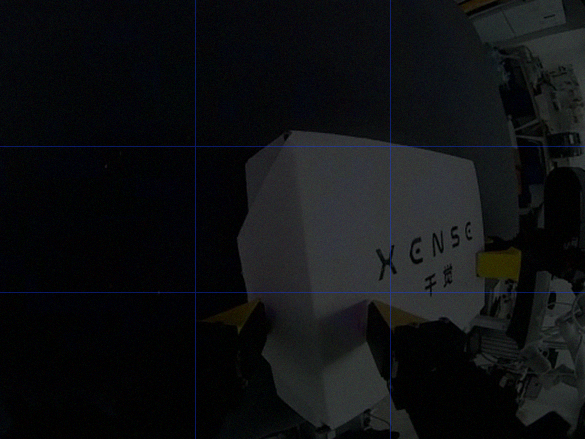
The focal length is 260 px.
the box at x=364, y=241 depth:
4.0 in.
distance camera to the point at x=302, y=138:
3.6 in.
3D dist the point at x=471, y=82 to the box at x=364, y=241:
16.7 in.
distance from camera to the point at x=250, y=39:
5.0 in.
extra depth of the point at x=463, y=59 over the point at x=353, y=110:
5.7 in.
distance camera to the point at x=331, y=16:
6.3 in.
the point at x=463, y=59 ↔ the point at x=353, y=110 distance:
14.1 in.
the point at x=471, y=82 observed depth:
12.3 in.
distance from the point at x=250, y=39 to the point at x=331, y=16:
3.4 in.
